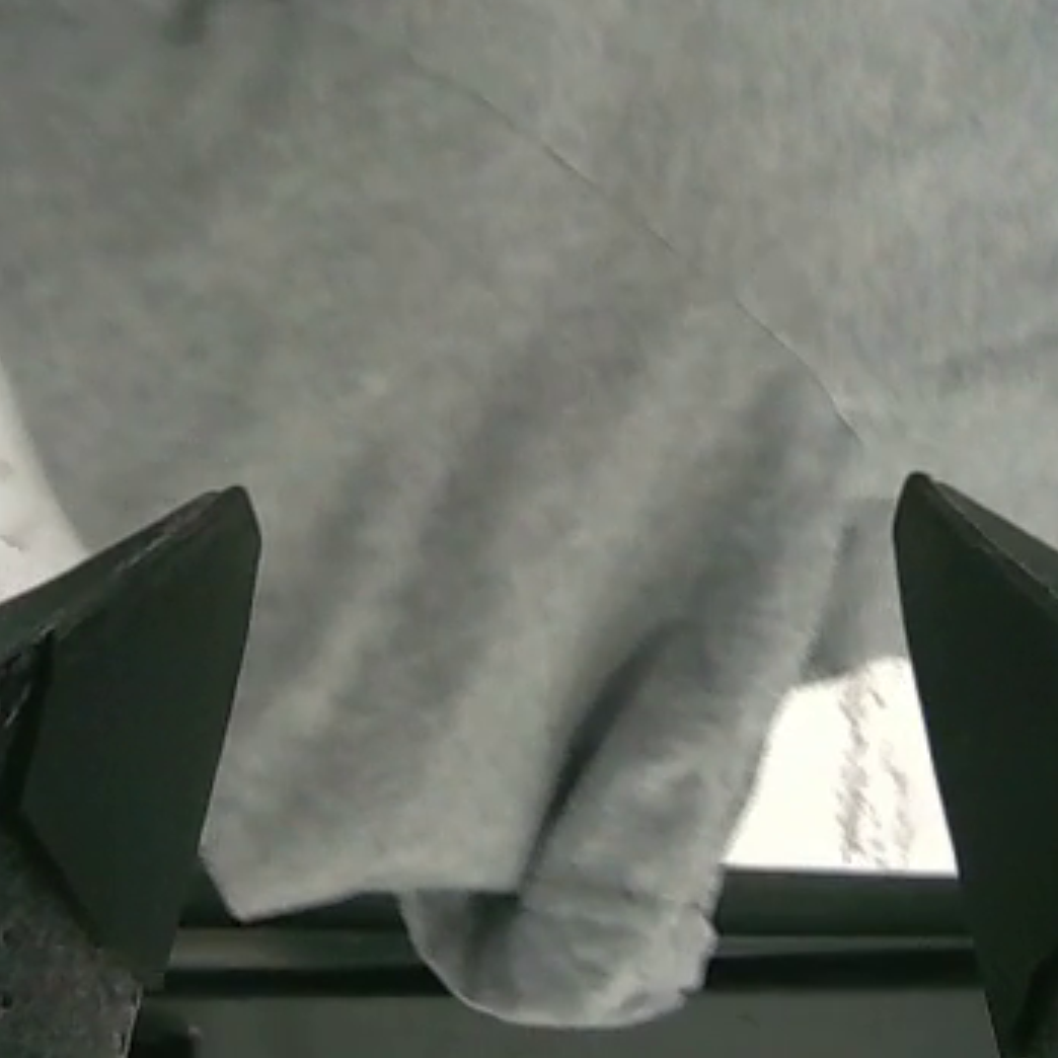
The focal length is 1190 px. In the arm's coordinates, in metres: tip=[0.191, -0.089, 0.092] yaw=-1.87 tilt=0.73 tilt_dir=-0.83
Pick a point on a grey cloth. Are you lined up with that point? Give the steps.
Grey cloth: pixel (560, 107)
Going straight down, the gripper lands at: (387, 359)
Offset right in the image ~ 0.036 m
Offset up in the image ~ 0.047 m
Image right, in the arm's axes = (cos(yaw), sin(yaw)) = (cos(-1.87), sin(-1.87)) = (-0.295, -0.956)
Image up, in the arm's axes = (-sin(yaw), cos(yaw)) = (0.956, -0.295)
Move = offset right * image right + offset up * image up = 0.036 * (-0.295, -0.956) + 0.047 * (0.956, -0.295) = (0.034, -0.048) m
New position = tip + move = (0.191, -0.089) + (0.034, -0.048) = (0.225, -0.137) m
Distance to move = sqrt(0.034**2 + (-0.048)**2) = 0.059 m
Lined up (within 0.02 m)? 0.059 >= 0.02, so no
